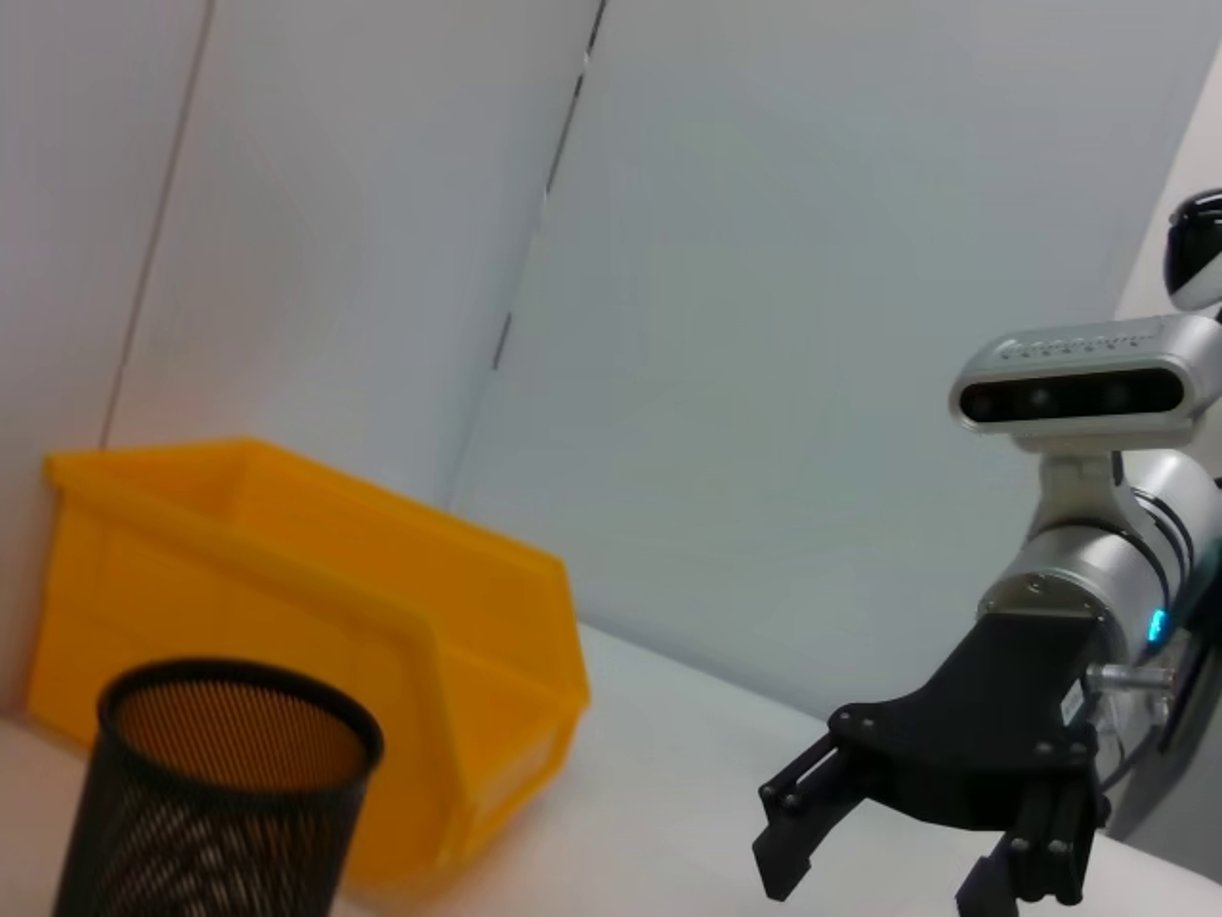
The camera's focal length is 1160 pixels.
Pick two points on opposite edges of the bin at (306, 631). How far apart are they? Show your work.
True size: about 24.3 cm
Opposite edges: (46, 564), (562, 766)
Size in the image = sqrt((562 - 46)^2 + (766 - 564)^2) = 554 px
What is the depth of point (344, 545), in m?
0.589
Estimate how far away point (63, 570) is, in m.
0.494
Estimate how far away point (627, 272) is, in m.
0.859
